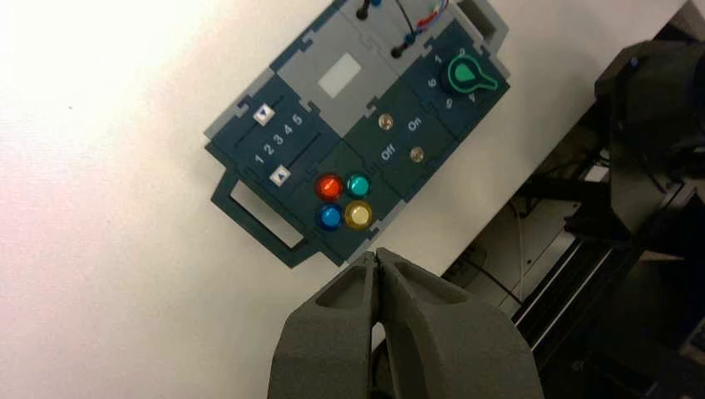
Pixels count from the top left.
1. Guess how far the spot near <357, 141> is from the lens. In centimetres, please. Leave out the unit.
41.2
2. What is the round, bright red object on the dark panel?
It is a red push button grouped with three other coloured buttons.
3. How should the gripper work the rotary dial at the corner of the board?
Grip its raised pointer and twist gently.
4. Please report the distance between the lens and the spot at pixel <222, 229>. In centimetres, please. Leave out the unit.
47.3
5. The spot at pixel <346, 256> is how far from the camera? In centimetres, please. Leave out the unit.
42.1
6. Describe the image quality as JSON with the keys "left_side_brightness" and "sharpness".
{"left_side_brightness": "very bright", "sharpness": "slightly soft"}
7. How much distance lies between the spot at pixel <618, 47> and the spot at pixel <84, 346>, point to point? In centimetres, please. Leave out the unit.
89.7
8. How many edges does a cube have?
12 edges
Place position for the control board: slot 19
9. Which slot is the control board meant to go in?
Slot 19
